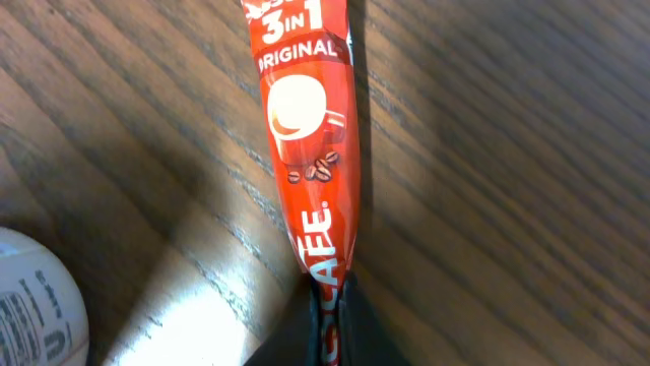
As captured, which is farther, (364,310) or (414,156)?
(414,156)

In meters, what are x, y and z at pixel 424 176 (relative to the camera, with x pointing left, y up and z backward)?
(-0.031, 0.002, -0.102)

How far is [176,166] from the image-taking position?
0.099 metres

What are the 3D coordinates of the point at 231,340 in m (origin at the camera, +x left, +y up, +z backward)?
(0.027, -0.047, -0.097)

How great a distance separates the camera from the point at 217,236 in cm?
9.8

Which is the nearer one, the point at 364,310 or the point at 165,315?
the point at 364,310

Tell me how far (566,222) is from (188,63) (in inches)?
5.03

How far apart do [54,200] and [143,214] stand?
27 millimetres

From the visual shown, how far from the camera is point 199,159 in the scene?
99 millimetres

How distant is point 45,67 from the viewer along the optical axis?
9.9 cm

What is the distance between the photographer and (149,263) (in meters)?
0.097

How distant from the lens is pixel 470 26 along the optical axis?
0.343ft

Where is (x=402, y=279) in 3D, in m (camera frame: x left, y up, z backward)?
(-0.025, -0.030, -0.100)

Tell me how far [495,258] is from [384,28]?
0.080 m

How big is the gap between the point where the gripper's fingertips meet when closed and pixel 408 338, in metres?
0.030

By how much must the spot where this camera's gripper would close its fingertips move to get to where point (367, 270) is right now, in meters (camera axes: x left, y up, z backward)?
(-0.014, 0.008, -0.005)

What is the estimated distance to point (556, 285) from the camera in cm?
10.2

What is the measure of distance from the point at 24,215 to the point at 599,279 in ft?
0.579

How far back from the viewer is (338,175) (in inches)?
3.31

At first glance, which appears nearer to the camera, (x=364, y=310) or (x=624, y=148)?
(x=364, y=310)

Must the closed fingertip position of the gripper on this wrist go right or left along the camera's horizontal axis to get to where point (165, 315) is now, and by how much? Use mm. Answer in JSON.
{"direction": "left", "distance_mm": 46}

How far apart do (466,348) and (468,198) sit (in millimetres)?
46

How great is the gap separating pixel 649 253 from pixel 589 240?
0.064ft

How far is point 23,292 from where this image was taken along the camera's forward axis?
79mm
